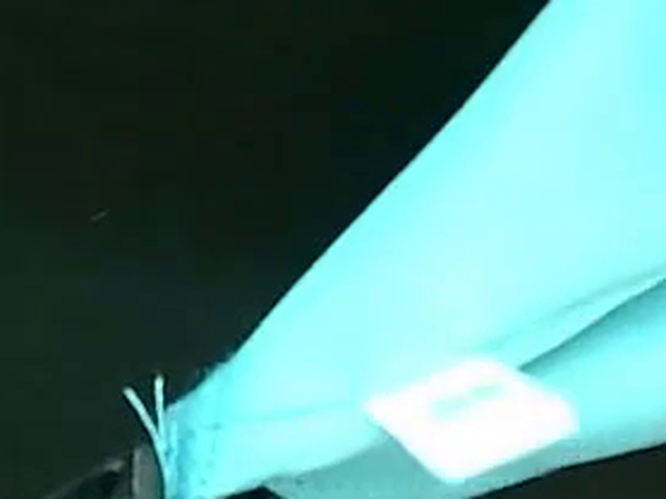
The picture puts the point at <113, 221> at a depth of 24.0 centimetres.
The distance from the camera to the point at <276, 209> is 23.4 centimetres.
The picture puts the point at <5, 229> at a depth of 24.3 centimetres.
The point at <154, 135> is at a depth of 23.9 centimetres.
